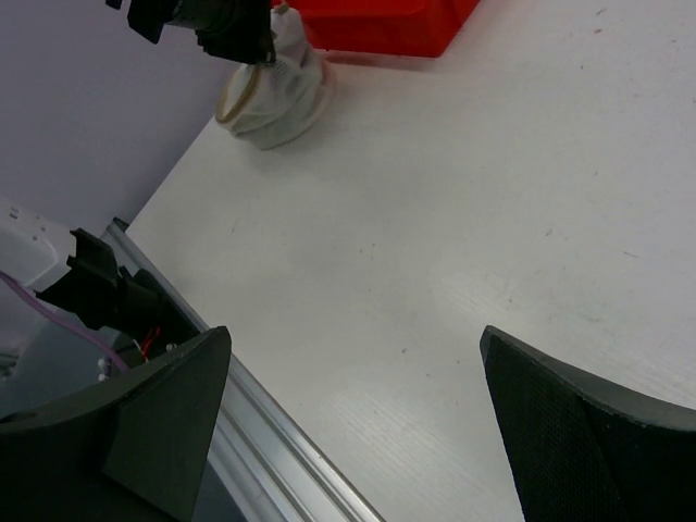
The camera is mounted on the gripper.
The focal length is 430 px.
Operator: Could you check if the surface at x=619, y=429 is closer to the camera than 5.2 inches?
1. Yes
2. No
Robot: 1
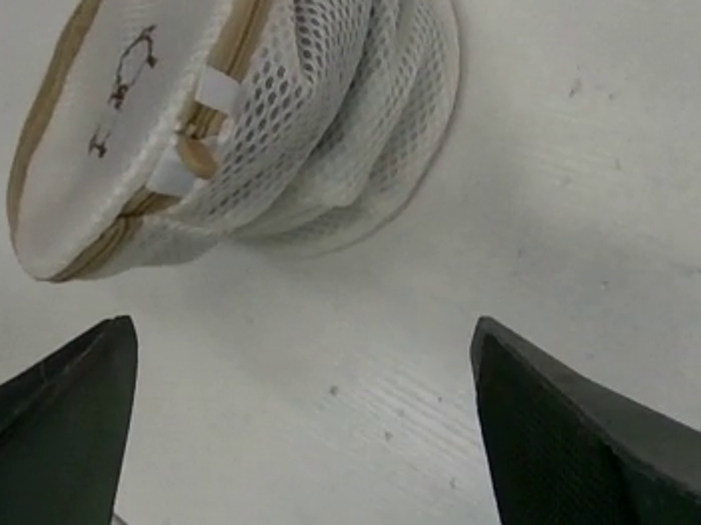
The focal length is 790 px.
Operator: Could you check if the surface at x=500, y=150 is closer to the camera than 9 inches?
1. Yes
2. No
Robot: 2
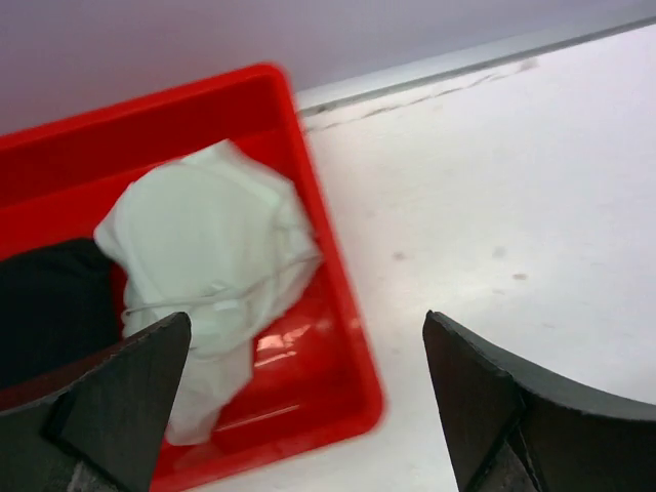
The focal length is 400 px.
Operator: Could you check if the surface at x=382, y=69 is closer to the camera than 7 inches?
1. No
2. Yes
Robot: 1
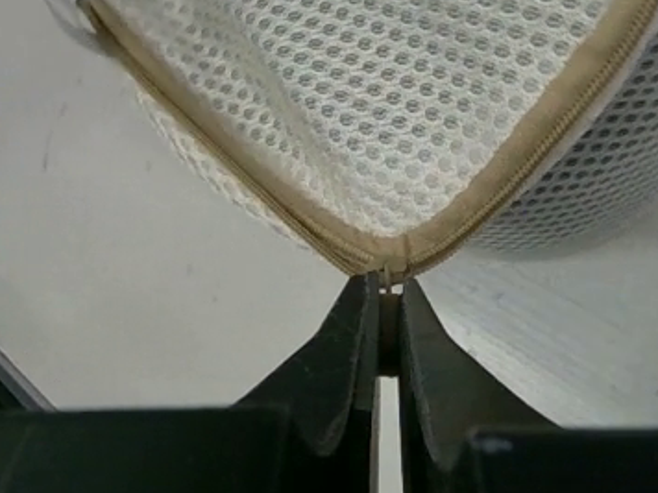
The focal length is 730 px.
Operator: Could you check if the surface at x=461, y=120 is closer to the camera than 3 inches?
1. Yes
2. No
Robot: 2
